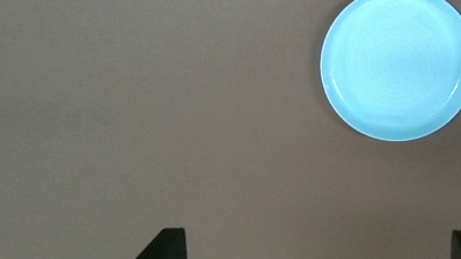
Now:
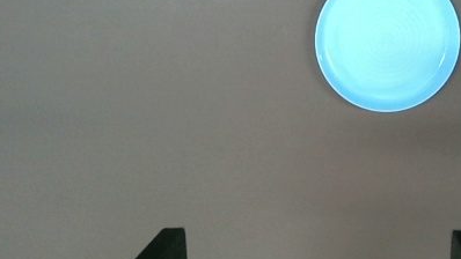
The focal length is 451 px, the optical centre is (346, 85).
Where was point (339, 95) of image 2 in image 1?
[344, 121]
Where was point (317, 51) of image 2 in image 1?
[322, 73]
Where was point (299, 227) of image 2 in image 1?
out of view
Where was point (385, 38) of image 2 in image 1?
[395, 62]
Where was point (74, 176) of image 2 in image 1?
[57, 200]
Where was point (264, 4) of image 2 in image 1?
[266, 21]
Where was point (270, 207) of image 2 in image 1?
[266, 238]
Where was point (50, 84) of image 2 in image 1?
[33, 102]
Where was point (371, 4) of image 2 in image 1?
[381, 24]
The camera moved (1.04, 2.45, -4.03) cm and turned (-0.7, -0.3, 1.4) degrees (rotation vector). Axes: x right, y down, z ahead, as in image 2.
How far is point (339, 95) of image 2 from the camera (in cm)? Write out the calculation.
In image 1: (344, 121)
Lens distortion: small
With the camera's turn undone = (344, 121) rotated by (0.7, 0.3, -1.4) degrees = (347, 115)
Disparity in y = 115 - 95 = 20 px
Pixels from centre = 115 - 85 = 30 px
Depth = (focal length * move down - pixels from centre * move ahead) / disparity = (451 * 2.45 - 30 * (-4.03)) / 20 = (1104.95 - (-120.9)) / 20 = 1225.85 / 20 = 61.3 cm
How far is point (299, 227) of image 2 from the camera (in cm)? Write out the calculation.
In image 1: out of view, so can't triangulate
Depth: about 63.4 cm
